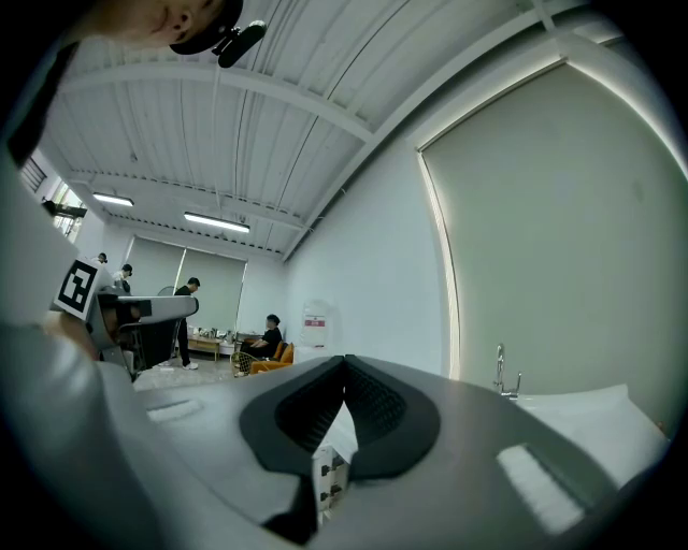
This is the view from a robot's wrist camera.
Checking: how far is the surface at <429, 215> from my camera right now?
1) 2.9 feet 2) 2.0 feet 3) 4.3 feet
1
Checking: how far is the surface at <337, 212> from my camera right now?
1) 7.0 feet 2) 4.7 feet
1
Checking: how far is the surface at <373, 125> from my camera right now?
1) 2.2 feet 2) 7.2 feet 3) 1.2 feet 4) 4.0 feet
4
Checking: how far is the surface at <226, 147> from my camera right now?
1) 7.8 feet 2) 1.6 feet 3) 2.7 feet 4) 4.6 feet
4
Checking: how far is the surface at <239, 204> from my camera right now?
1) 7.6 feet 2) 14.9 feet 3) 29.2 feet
1
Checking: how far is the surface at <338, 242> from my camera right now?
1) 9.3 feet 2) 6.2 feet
2
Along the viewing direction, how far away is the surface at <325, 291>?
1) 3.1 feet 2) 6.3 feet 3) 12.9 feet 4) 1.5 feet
2
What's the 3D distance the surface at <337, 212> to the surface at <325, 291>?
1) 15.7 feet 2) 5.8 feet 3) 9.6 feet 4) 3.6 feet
4
